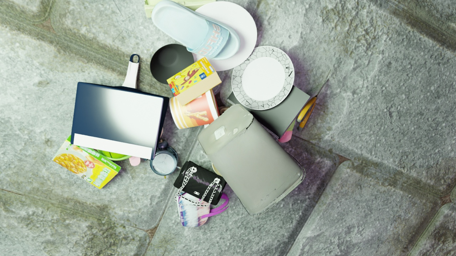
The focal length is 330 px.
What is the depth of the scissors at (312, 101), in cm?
98.9
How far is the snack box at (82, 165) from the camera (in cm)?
95.7
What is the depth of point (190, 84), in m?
0.879
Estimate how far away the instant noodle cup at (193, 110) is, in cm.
94.7
